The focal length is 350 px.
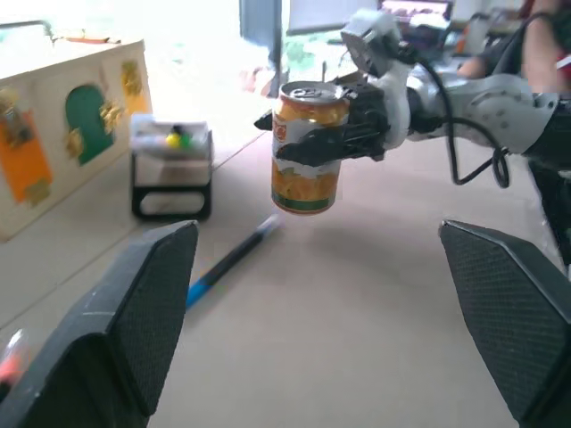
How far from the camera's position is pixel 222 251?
1.028 feet

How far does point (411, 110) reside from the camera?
313 millimetres

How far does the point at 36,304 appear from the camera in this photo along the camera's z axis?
0.252 meters

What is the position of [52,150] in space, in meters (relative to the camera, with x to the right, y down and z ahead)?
(-0.234, -0.065, 0.348)

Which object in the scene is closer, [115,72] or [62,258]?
[62,258]

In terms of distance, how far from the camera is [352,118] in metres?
0.295

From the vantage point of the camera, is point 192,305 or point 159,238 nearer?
point 159,238

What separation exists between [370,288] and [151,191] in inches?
9.01

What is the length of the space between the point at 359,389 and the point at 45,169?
13.61 inches

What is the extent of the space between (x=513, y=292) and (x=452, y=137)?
0.294 metres

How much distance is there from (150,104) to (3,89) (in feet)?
0.759

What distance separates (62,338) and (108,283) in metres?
0.012

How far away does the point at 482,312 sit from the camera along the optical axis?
79 mm

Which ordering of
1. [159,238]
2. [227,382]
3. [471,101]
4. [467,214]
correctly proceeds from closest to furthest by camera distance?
[159,238] < [227,382] < [471,101] < [467,214]

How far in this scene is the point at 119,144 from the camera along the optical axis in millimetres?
454

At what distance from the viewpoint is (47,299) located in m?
0.257

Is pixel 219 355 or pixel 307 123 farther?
pixel 307 123

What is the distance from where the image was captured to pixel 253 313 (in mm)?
257

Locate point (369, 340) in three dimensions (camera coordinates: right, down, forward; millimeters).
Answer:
(57, 86, 240)

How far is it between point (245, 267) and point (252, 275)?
13 millimetres

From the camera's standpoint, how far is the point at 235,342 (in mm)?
234

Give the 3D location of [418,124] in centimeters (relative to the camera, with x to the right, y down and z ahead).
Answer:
(12.2, -8.4, 32.4)

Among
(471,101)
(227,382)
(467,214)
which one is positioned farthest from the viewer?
(467,214)
